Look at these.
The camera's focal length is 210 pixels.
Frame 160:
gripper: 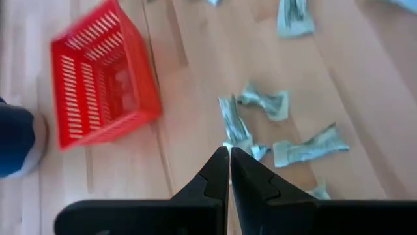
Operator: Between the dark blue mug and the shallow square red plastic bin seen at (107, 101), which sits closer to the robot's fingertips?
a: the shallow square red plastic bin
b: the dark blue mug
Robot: a
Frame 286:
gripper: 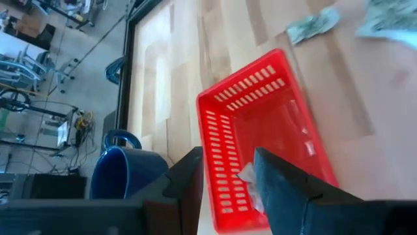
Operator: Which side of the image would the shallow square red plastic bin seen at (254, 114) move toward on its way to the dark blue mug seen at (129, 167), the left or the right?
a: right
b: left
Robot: b
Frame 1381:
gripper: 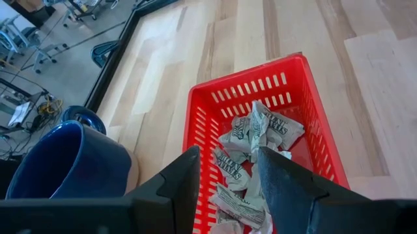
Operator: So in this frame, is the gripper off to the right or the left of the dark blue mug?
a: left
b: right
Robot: b
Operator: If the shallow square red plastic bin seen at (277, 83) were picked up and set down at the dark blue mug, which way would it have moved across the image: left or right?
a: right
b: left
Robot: b
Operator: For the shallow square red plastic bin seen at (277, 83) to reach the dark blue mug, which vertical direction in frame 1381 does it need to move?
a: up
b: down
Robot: b
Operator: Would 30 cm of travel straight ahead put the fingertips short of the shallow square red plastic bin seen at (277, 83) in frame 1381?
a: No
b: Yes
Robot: a
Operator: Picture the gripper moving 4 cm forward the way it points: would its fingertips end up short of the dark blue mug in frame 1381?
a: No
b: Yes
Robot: b
